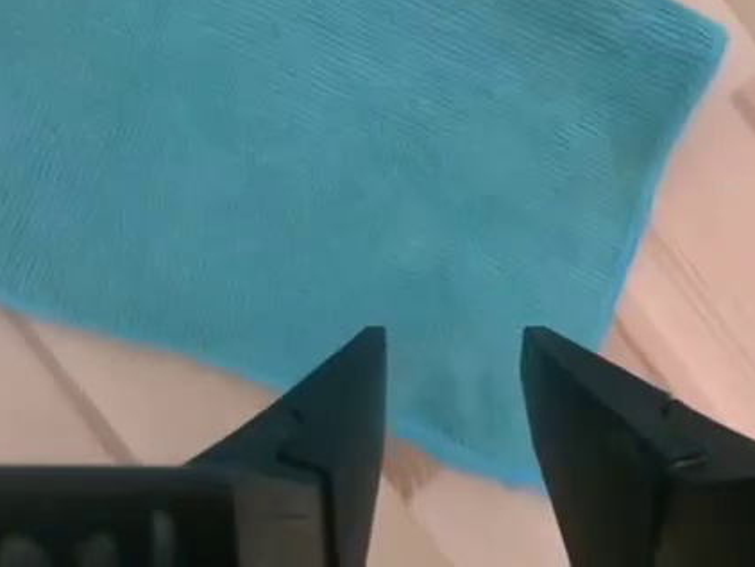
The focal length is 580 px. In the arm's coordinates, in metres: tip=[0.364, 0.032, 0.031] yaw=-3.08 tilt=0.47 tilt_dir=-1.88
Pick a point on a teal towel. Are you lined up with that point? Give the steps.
Teal towel: pixel (231, 140)
Going straight down, the gripper lands at: (407, 331)
Gap right in the picture ≈ -0.047 m
Gap up in the picture ≈ 0.050 m
Picture right, in the arm's axes = (cos(yaw), sin(yaw)) = (cos(-3.08), sin(-3.08)) = (-0.998, -0.062)
Picture up, in the arm's axes = (-sin(yaw), cos(yaw)) = (0.062, -0.998)
Move = gap right * picture right + gap up * picture up = -0.047 * (-0.998, -0.062) + 0.050 * (0.062, -0.998) = (0.050, -0.047) m
Goal = tip + move = (0.364, 0.032) + (0.050, -0.047) = (0.414, -0.015) m
Distance to move = sqrt(0.050^2 + (-0.047)^2) = 0.069 m
Lined up (within 0.02 m)? 0.069 >= 0.02, so no
